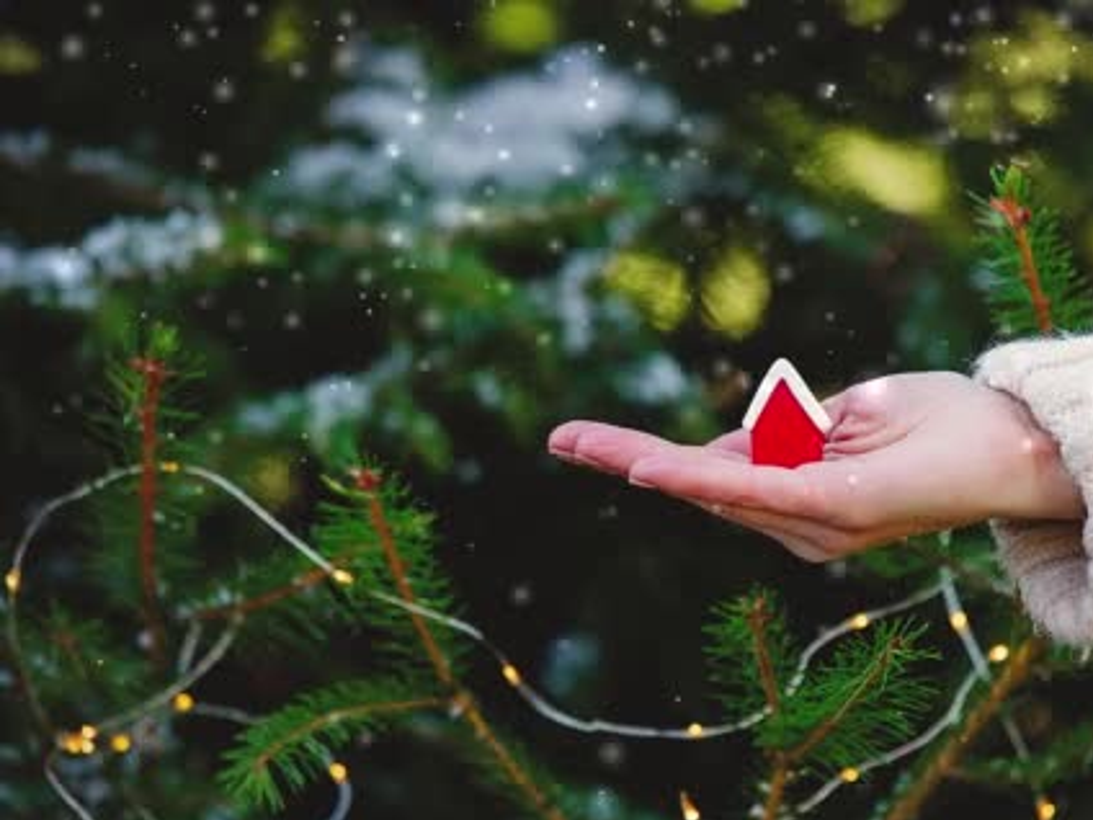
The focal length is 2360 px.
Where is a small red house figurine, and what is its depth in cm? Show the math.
Pixel: (784, 419)
Edges: (779, 359), (792, 468)
Size in pixels = sqrt((792 - 779)^2 + (468 - 359)^2) = 110 px
Physical size ≈ 3.9 cm
Distance from the camera = focal length * physical size / size in pixels = 2360 * 3.9 / 110 = 83.7 cm
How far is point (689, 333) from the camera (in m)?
1.199
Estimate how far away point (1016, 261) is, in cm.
90.8
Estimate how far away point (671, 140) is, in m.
1.176
